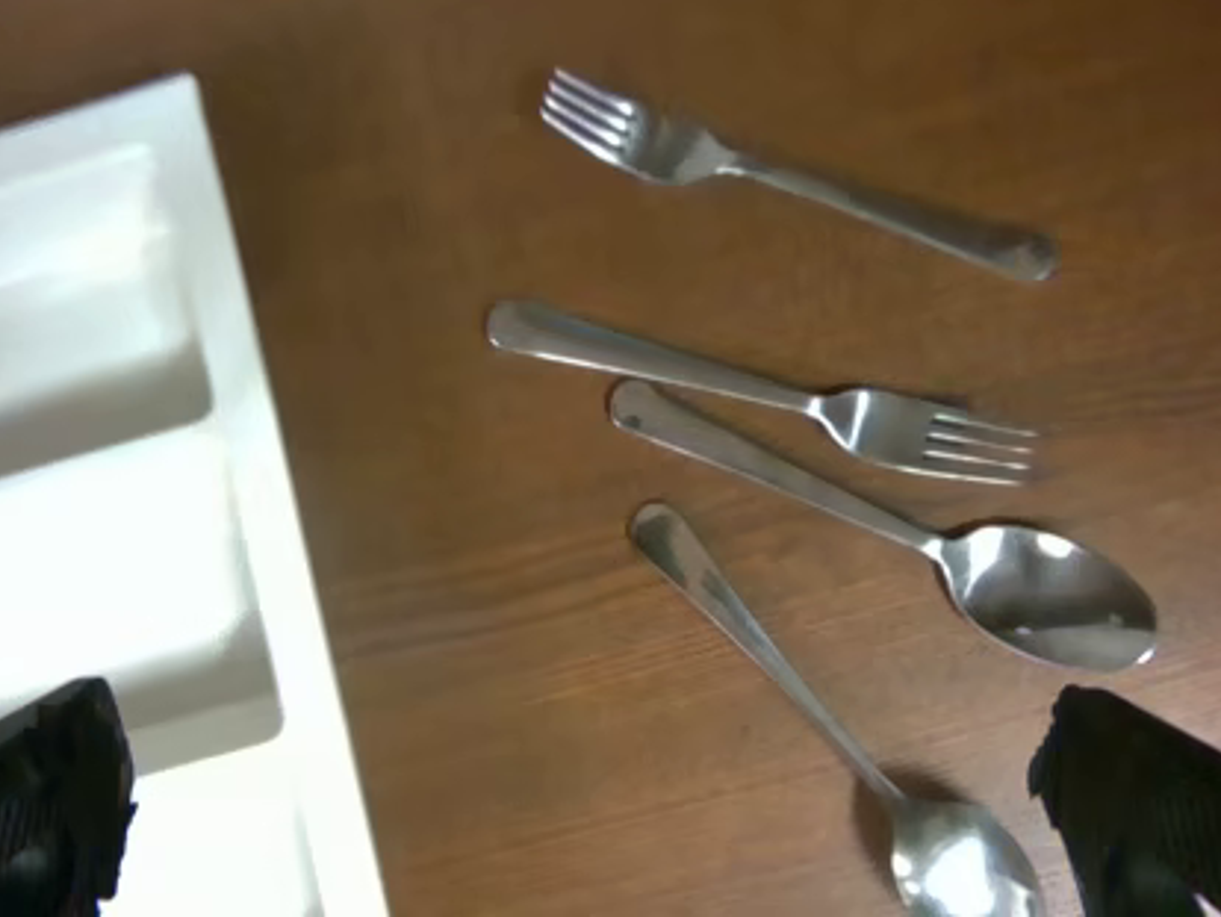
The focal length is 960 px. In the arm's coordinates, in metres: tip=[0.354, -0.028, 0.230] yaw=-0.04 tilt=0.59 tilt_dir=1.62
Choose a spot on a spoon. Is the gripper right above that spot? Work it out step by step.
Spoon: pixel (1045, 594)
Spot straight below the gripper: (623, 591)
Error right in the picture ≈ 0.143 m
Error up in the picture ≈ 0.001 m
Picture right, in the arm's axes = (cos(yaw), sin(yaw)) = (cos(-0.04), sin(-0.04)) = (0.999, -0.040)
Picture up, in the arm's axes = (-sin(yaw), cos(yaw)) = (0.040, 0.999)
Move = error right × picture right + error up × picture up = 0.143 × (0.999, -0.040) + 0.001 × (0.040, 0.999) = (0.143, -0.005) m
Target = tip + move = (0.354, -0.028) + (0.143, -0.005) = (0.497, -0.033) m
Distance to move = √(0.143² + (-0.005)²) = 0.143 m
Lined up (within 0.02 m)? 0.143 ≥ 0.02, so no
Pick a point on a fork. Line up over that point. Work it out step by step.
Fork: pixel (644, 140)
Spot straight below the gripper: (623, 591)
Error right in the picture ≈ 0.007 m
Error up in the picture ≈ 0.164 m
Picture right, in the arm's axes = (cos(yaw), sin(yaw)) = (cos(-0.04), sin(-0.04)) = (0.999, -0.040)
Picture up, in the arm's axes = (-sin(yaw), cos(yaw)) = (0.040, 0.999)
Move = error right × picture right + error up × picture up = 0.007 × (0.999, -0.040) + 0.164 × (0.040, 0.999) = (0.014, 0.164) m
Target = tip + move = (0.354, -0.028) + (0.014, 0.164) = (0.368, 0.136) m
Distance to move = √(0.014² + 0.164²) = 0.165 m
Lined up already (within 0.02 m)? 0.165 ≥ 0.02, so no
